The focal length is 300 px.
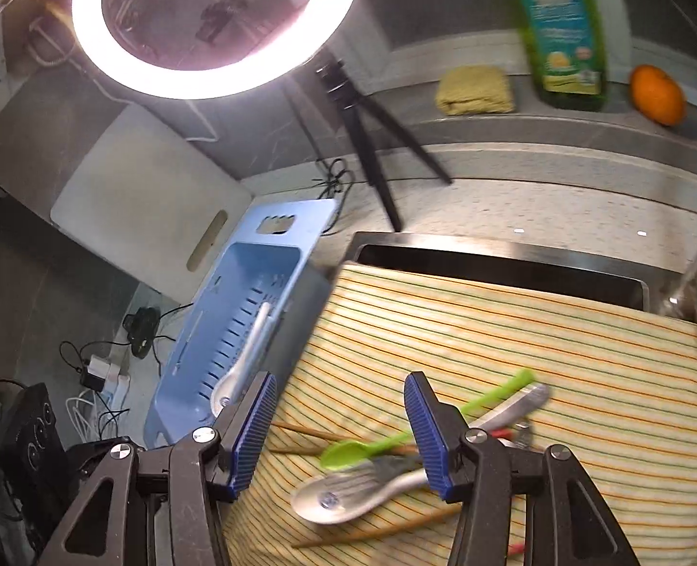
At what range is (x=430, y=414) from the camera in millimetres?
86

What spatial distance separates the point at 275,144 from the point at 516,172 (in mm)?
371

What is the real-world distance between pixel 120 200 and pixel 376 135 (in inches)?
18.18

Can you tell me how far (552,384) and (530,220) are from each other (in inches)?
7.30

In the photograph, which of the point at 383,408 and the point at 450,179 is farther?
the point at 450,179

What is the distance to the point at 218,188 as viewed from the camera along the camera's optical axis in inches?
22.09

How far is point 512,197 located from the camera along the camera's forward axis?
11.94 inches

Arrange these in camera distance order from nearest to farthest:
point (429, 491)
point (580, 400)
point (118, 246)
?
1. point (580, 400)
2. point (429, 491)
3. point (118, 246)

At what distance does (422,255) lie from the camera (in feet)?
1.071

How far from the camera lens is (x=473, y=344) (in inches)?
8.60

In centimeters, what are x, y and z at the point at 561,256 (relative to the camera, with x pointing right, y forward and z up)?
(21.1, 24.1, 3.0)

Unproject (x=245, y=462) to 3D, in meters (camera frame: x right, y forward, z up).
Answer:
(-0.030, 0.072, -0.052)

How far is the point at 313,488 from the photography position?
19.7cm

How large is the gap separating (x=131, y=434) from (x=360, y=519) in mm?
586

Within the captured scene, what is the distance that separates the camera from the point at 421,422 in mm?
90

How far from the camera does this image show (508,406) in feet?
0.589

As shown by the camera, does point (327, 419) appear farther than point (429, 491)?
Yes

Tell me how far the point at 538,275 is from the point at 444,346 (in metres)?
0.123

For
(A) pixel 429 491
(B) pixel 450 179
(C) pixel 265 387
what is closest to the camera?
(C) pixel 265 387

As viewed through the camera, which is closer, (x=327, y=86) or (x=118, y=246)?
(x=327, y=86)

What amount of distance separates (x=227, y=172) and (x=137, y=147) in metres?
0.211

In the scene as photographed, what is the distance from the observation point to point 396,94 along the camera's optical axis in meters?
0.376

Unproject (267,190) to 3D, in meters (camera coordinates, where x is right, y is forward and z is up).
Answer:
(-0.165, 0.583, 0.193)
